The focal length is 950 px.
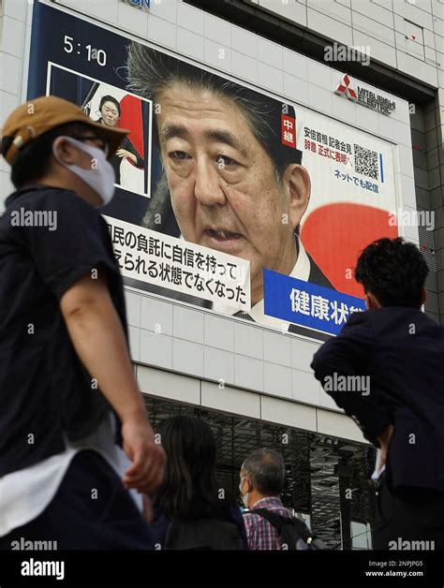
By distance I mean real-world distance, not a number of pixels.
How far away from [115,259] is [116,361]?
30 cm

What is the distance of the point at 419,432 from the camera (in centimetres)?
268

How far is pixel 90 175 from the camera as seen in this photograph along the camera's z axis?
2.37 meters

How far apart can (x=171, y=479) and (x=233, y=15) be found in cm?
1731

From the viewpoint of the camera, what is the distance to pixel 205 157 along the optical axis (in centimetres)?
1588

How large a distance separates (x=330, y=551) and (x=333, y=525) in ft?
70.0

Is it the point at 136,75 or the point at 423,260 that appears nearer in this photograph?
the point at 423,260

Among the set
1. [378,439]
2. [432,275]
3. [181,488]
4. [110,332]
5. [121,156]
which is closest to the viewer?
[110,332]

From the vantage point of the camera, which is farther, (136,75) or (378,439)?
(136,75)

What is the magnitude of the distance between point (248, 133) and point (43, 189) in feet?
48.6

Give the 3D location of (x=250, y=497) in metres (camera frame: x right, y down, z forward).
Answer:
(0.13, 0.95, 4.42)

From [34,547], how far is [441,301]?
755 inches

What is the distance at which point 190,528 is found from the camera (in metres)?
3.47

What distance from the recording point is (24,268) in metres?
2.15

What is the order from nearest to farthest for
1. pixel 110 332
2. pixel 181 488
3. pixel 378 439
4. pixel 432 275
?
pixel 110 332 → pixel 378 439 → pixel 181 488 → pixel 432 275

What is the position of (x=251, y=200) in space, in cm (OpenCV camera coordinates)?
(50, -159, 1623)

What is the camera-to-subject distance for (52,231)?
2.11 meters

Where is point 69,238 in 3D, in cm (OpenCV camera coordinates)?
(-34, -12, 210)

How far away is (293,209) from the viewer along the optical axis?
17094 millimetres

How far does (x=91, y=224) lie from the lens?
2152mm

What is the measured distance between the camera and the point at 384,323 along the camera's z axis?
2.88m

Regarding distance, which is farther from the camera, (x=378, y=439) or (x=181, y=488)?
(x=181, y=488)

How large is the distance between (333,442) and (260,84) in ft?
22.2
